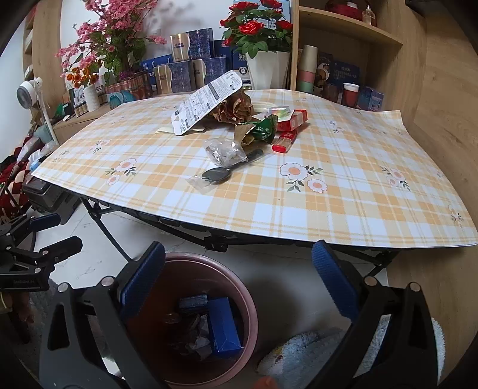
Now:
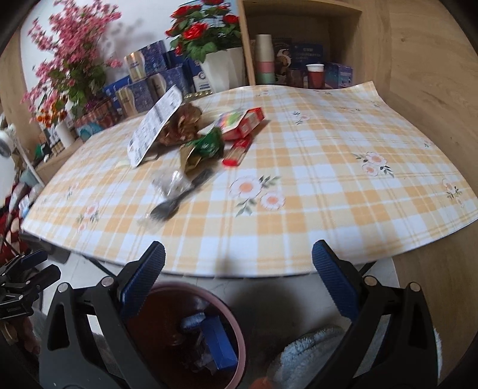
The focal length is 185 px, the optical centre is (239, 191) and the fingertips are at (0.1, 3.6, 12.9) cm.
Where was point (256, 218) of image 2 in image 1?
[304, 196]
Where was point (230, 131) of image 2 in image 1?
[281, 122]
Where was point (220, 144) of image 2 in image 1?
[273, 130]
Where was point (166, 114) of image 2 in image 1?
[223, 93]
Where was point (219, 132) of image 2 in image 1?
[275, 120]
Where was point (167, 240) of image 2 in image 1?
[219, 201]
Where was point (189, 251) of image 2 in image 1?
[242, 213]
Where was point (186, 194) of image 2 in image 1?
[239, 165]
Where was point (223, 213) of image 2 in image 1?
[275, 187]
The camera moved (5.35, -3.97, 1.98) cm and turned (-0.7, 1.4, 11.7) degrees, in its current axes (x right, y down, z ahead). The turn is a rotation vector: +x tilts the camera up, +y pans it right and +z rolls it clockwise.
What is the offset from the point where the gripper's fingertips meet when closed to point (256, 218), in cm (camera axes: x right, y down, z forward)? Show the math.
Same point in image 1: (304, 196)
Lens distortion: too large to triangulate
Estimated depth ≈ 18.9 cm
Right of the camera = (x - centre x) · depth / focal length = (256 - 239) · 18.9 / 185 = 1.7 cm
Down from the camera = (y - centre y) · depth / focal length = (218 - 191) · 18.9 / 185 = 2.8 cm
Offset = (right, down, depth) - fingertips = (1.7, 2.8, 18.9) - (0.1, 3.6, 12.9) = (1.6, -0.8, 6.0) cm
Between the fingers? no
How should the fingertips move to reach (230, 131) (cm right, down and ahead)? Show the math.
Same point in image 1: (281, 122)
Lens distortion: too large to triangulate
Estimated depth ≈ 27.7 cm
Right of the camera ≈ -1.4 cm
Down from the camera ≈ -9.5 cm
Offset = (right, down, depth) - fingertips = (-1.4, -9.5, 27.7) - (0.1, 3.6, 12.9) = (-1.5, -13.1, 14.8) cm
Between the fingers? no
